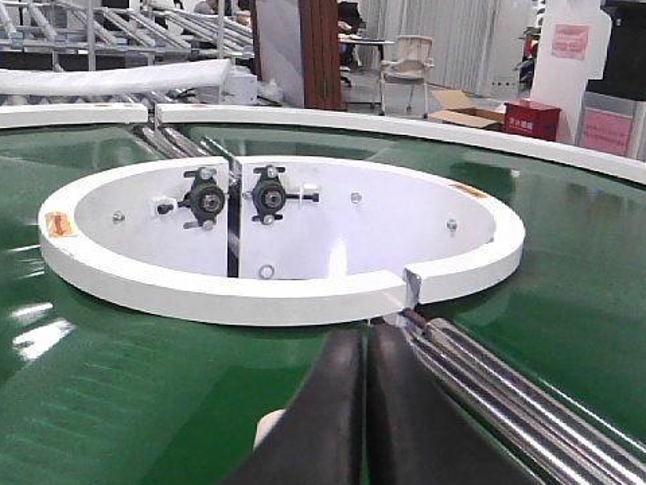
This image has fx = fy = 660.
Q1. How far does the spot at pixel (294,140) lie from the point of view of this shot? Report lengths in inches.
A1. 62.2 inches

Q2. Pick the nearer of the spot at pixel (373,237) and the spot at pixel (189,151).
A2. the spot at pixel (373,237)

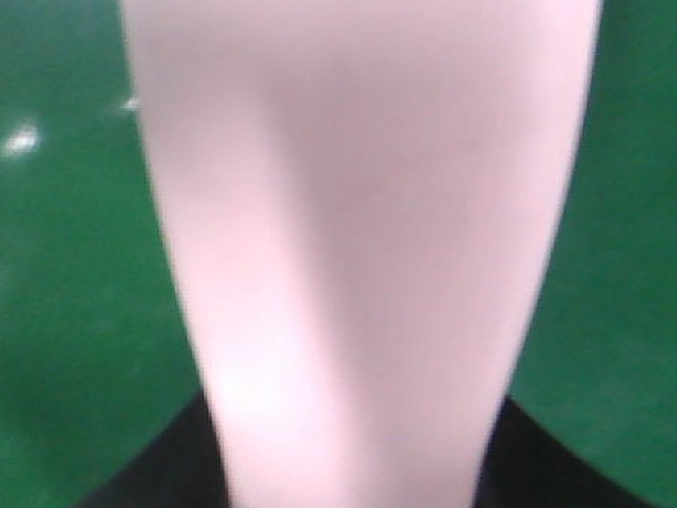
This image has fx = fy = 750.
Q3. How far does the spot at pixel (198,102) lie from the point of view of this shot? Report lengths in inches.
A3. 3.1 inches

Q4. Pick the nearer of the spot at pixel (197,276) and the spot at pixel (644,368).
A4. the spot at pixel (197,276)

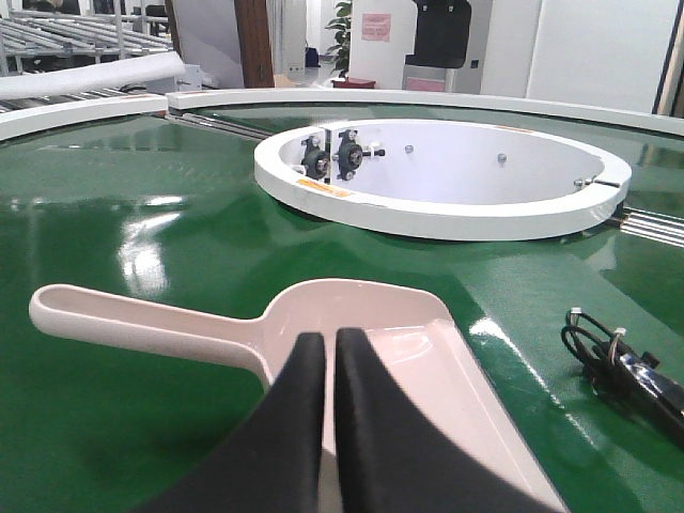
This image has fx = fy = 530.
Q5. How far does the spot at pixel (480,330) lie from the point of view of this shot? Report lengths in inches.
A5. 17.8 inches

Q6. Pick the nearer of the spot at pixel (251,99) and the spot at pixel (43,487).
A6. the spot at pixel (43,487)

